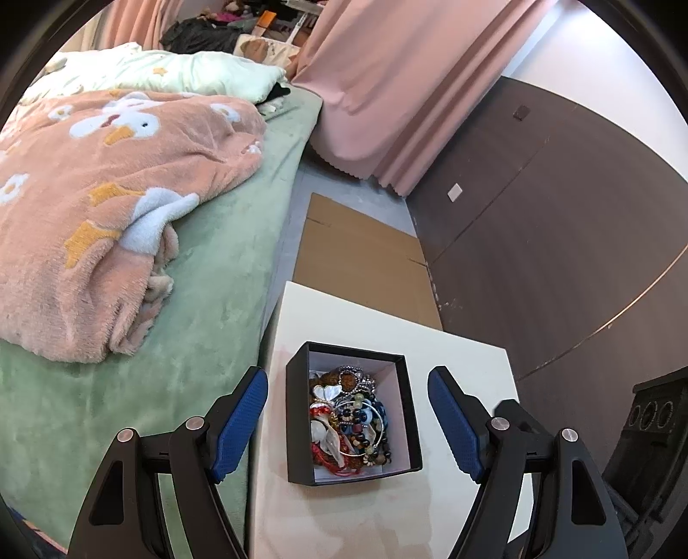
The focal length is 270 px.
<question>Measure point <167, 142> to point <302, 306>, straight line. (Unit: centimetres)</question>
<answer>Just about 30.4 centimeters.</answer>
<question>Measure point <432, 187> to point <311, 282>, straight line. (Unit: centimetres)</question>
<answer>Just about 108.1 centimeters.</answer>
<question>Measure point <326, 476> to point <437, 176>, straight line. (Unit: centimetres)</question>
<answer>Just about 168.0 centimeters.</answer>
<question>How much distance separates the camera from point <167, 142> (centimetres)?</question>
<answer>It's roughly 25.8 centimeters from the lens.</answer>
